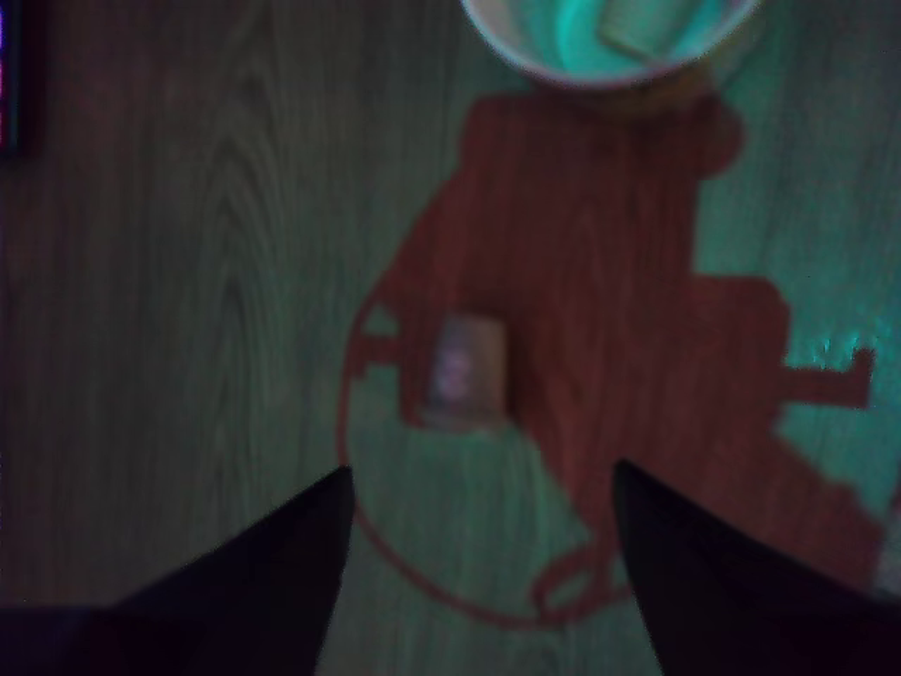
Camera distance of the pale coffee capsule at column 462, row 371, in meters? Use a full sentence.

Looking through the camera, the pale coffee capsule at column 462, row 371 is about 0.237 meters away.

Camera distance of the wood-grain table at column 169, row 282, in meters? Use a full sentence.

Looking through the camera, the wood-grain table at column 169, row 282 is about 0.325 meters away.

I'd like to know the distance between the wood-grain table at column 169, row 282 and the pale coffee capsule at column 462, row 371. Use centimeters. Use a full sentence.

The distance separating the wood-grain table at column 169, row 282 and the pale coffee capsule at column 462, row 371 is roughly 17.8 centimeters.

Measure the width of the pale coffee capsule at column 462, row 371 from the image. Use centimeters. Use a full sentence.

In reality, the pale coffee capsule at column 462, row 371 is 2.9 centimeters wide.

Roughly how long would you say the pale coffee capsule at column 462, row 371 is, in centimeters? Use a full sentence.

The real-world length of the pale coffee capsule at column 462, row 371 comes to approximately 4.4 centimeters.

